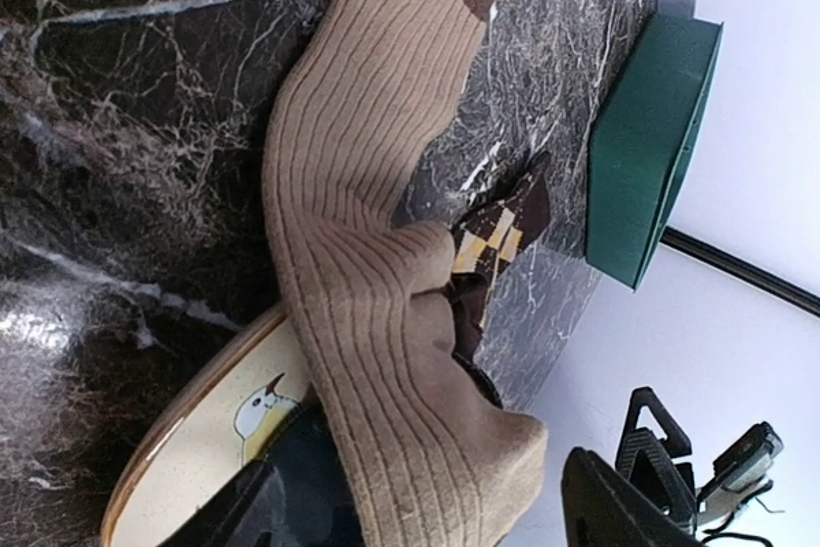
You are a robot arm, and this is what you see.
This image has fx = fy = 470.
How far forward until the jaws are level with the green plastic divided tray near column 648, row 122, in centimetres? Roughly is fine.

31 cm.

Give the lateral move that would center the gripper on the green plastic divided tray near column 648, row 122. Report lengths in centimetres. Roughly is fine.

20 cm right.

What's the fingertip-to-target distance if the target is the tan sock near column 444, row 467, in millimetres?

28 mm.

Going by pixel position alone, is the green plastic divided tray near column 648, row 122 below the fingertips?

No.

